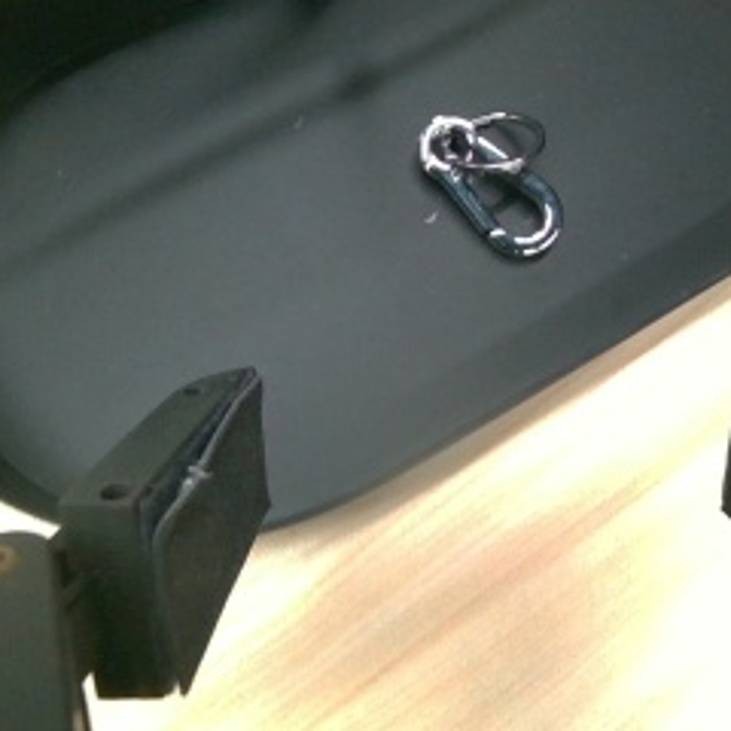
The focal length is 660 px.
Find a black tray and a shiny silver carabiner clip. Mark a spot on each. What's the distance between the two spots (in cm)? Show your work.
Black tray: pixel (147, 214), depth ≈ 18.2 cm
Shiny silver carabiner clip: pixel (461, 156), depth ≈ 19.7 cm
Gap across the image ≈ 9.0 cm
Depth gap = 19.7 - 18.2 = 1.5 cm
Straight-line distance = √(gap across the image² + depth gap²) = √(9.0² + 1.5²) = 9.1 cm
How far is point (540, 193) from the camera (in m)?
0.196
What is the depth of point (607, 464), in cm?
18.4
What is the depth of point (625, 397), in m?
0.190
